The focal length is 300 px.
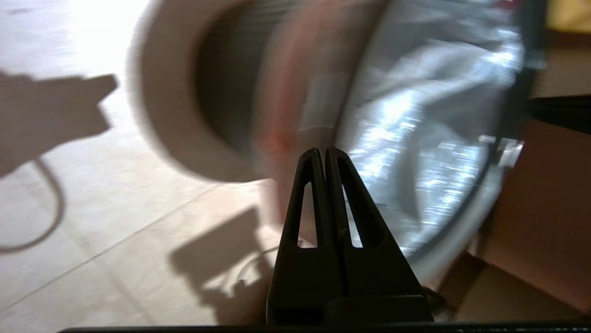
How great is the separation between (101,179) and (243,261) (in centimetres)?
26.8

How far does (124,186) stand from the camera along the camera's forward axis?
0.362 meters

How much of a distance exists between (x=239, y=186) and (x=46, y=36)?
28.2 cm

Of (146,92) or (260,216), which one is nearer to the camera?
(146,92)

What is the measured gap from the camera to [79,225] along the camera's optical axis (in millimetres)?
345

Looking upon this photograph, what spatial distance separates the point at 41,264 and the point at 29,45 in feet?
0.765

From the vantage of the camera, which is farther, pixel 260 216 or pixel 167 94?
pixel 260 216

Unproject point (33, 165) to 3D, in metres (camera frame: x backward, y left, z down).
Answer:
(-0.302, 0.265, -0.004)

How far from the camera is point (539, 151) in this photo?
3.189 ft

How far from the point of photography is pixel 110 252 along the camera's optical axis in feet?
1.239

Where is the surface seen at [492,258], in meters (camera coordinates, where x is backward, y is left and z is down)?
(-1.267, -0.855, 0.381)

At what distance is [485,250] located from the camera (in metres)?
1.277

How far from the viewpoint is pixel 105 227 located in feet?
1.191

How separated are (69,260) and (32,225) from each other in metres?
0.060

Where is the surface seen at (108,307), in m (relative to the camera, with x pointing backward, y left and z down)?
(-0.399, 0.250, 0.186)

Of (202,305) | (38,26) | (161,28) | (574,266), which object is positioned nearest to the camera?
(38,26)

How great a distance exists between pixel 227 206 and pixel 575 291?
50.94 inches

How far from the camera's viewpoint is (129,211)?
37.5cm

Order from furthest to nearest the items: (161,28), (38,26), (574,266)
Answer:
(574,266) → (161,28) → (38,26)

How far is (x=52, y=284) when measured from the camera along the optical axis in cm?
34.8

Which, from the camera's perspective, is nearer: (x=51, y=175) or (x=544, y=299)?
(x=51, y=175)

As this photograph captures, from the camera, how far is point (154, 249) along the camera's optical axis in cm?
41.2

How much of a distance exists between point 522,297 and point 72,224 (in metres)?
1.412
